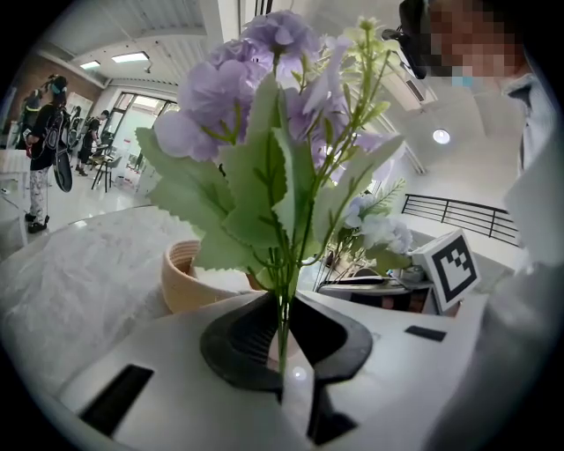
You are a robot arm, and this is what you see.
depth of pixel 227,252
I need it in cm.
8.5 centimetres.
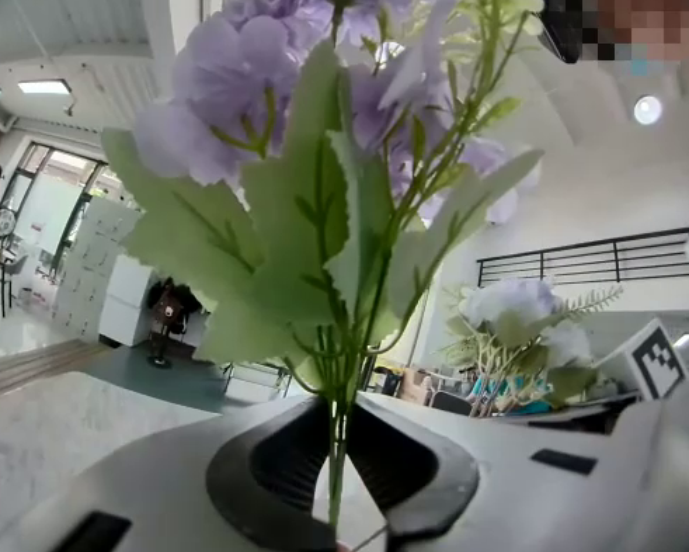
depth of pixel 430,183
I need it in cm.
7.9 centimetres.
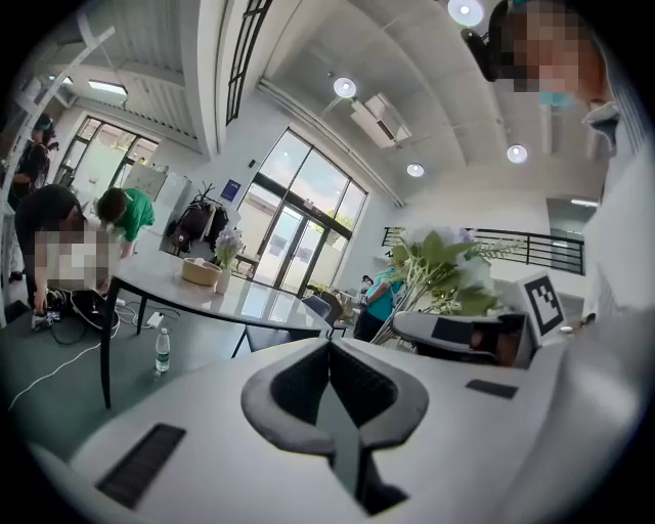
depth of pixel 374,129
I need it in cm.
333.9 centimetres.
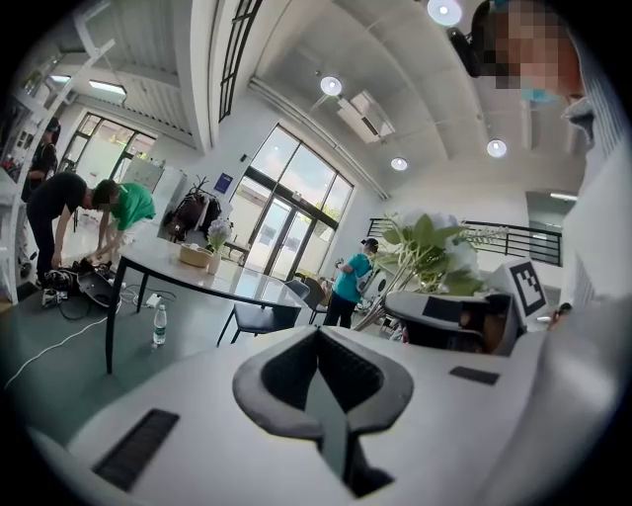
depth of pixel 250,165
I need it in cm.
355.0 centimetres.
